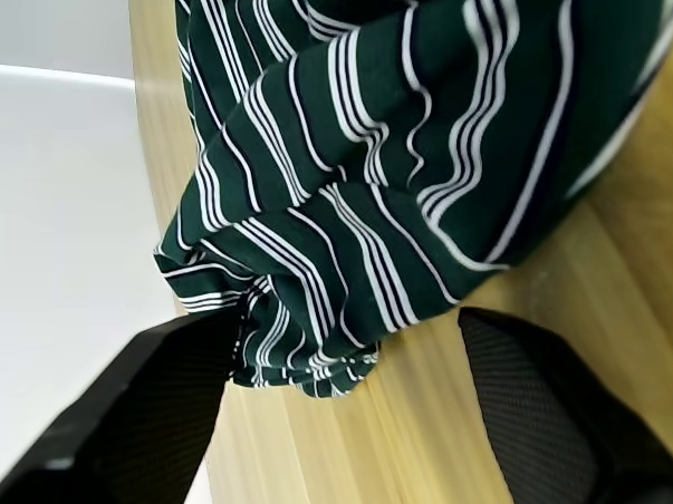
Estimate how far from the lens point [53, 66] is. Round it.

About 0.77 m.

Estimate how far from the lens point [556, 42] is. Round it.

About 0.07 m.

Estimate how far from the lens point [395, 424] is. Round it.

About 0.14 m.

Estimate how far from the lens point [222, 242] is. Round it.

About 0.14 m.

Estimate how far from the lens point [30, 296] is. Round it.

About 0.56 m.

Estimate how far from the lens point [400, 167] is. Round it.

About 0.10 m.

